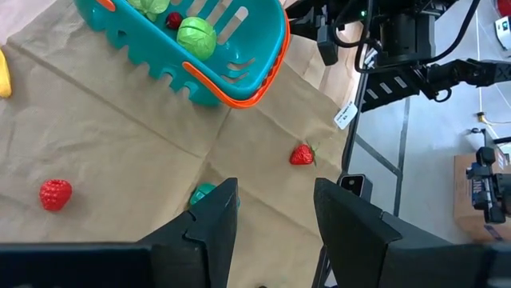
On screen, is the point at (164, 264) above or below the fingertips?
Below.
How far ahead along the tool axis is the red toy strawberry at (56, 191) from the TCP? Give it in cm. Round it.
10 centimetres.
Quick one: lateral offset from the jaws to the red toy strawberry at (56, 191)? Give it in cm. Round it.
Left 19 centimetres.
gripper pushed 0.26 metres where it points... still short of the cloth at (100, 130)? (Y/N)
N.
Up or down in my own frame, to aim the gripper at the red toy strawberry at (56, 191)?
Down.
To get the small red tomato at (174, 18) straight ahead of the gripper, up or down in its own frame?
Up.
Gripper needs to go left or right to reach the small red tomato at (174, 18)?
Left.
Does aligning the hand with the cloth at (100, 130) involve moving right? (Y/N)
N.
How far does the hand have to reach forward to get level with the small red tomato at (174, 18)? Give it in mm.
267 millimetres.
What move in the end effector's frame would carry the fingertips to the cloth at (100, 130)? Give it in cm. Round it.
Left 17 centimetres / down 2 centimetres / forward 16 centimetres.
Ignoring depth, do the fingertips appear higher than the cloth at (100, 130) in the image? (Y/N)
N.
